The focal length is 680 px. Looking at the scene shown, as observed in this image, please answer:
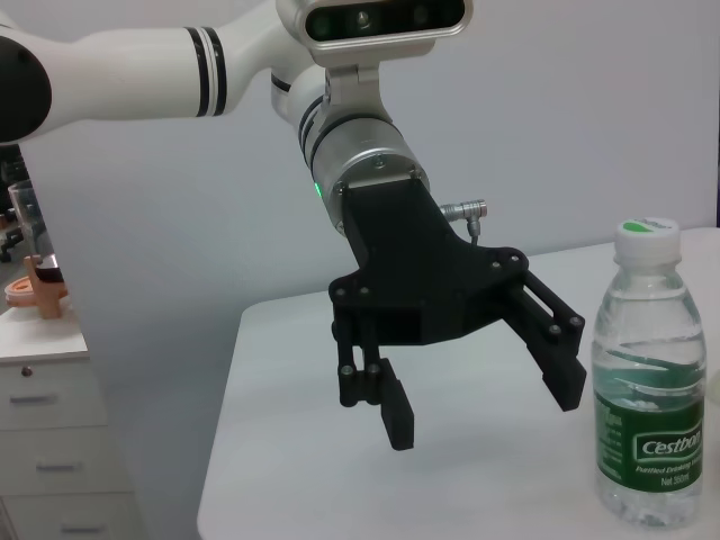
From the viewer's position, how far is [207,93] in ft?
1.447

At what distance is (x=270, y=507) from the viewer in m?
0.467

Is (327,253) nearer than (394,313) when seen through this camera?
No

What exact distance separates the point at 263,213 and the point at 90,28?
26.3 centimetres

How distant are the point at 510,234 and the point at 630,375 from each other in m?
0.479

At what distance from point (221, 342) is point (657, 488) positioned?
0.586m

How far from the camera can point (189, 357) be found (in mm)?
861

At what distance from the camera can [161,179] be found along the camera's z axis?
0.781m

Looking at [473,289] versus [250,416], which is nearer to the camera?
[473,289]

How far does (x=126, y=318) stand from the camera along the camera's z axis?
840 mm

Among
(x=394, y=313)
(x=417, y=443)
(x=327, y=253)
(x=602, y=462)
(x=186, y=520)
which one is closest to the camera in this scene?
(x=394, y=313)

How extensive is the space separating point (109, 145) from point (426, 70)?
362mm

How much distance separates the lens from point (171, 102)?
1.423 feet

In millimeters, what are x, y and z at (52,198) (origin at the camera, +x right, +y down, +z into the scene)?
(-357, -83, 780)

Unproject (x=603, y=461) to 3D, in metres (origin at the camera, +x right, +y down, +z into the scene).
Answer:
(0.139, 0.112, 0.404)

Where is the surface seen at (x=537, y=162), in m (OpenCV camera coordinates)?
(0.200, -0.129, 0.806)

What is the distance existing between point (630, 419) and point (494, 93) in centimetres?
48.6

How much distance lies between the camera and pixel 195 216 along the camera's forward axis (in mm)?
799

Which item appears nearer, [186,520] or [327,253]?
[327,253]

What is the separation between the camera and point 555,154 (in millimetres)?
804

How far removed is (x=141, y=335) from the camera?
84.9 centimetres

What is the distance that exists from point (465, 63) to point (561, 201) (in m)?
0.205

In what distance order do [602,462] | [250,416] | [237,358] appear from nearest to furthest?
[602,462] < [250,416] < [237,358]
